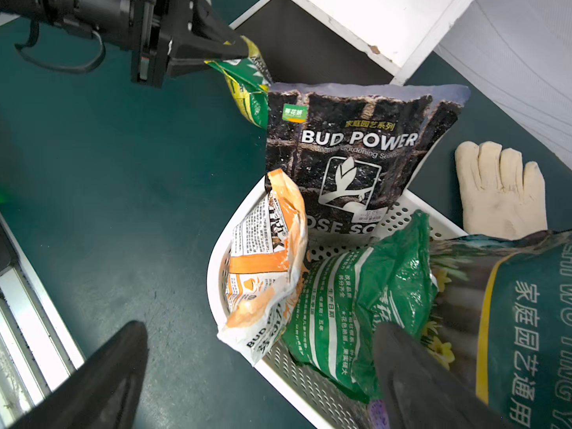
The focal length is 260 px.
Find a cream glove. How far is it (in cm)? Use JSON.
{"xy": [501, 190], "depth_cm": 41.8}
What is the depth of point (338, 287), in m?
0.241
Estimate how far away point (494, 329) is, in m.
0.177
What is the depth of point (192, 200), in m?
0.387
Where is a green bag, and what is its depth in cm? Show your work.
Location: (372, 285)
Edge pixels: (319, 370), (422, 212)
Apparent span = √((422 − 319)² + (370 − 212)²) = 189 px
Physical span ≈ 15.2 cm
Distance from the camera = focal length × physical span ÷ apparent span = 260 × 15.2 ÷ 189 = 20.9 cm
